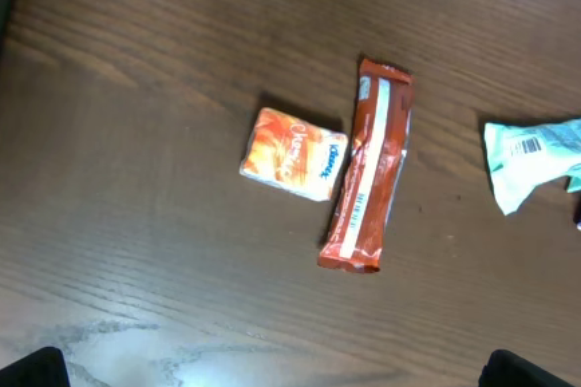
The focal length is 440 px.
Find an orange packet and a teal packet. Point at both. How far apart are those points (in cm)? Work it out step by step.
Orange packet: at (352, 248), depth ≈ 34.9 cm
Teal packet: at (542, 153), depth ≈ 36.3 cm
Offset in the image plane ≈ 18.1 cm
Depth offset = 36.3 - 34.9 = 1.4 cm
Straight-line distance = √(offset in the image plane² + depth offset²) = √(18.1² + 1.4²) = 18.2 cm
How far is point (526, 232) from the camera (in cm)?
39.8
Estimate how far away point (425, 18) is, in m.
0.37
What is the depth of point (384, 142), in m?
0.34
